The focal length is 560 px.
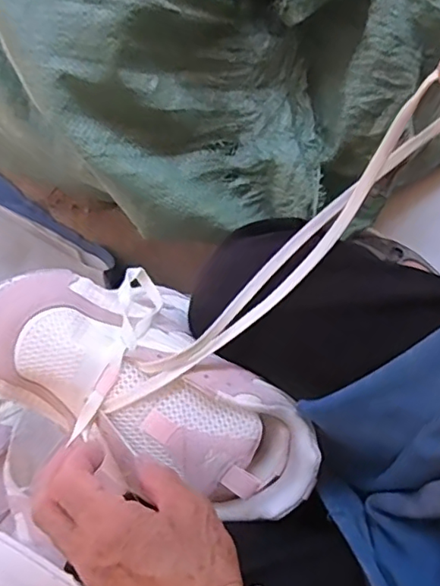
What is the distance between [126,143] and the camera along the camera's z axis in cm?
50.4

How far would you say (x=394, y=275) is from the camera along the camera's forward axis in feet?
1.316

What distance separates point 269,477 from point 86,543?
0.162 metres

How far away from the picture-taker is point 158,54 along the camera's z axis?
50.1cm

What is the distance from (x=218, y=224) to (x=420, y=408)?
27.4 centimetres

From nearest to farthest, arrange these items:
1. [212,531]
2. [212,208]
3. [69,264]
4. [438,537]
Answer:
[212,531] → [438,537] → [212,208] → [69,264]

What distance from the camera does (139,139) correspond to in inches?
20.35

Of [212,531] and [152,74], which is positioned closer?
[212,531]

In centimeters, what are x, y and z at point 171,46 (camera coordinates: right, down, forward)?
(-4.1, -21.3, 50.7)

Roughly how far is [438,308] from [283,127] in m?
0.289

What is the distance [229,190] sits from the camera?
59.0 cm

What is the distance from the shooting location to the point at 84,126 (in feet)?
1.538

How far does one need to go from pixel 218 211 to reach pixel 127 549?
353mm

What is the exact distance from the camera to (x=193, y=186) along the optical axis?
54.9 cm

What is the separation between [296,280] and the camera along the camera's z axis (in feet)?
1.237

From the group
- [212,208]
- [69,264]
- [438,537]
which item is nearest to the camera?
[438,537]

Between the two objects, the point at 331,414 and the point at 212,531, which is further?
the point at 331,414

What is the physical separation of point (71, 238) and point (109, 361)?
52.6 centimetres

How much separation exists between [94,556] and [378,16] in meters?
0.515

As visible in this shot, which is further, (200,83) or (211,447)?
(200,83)

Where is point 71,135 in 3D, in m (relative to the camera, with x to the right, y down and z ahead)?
(-0.115, -0.123, 0.462)

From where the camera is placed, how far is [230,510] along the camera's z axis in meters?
0.384

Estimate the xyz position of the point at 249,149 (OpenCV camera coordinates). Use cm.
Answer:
(3.2, -14.8, 59.1)
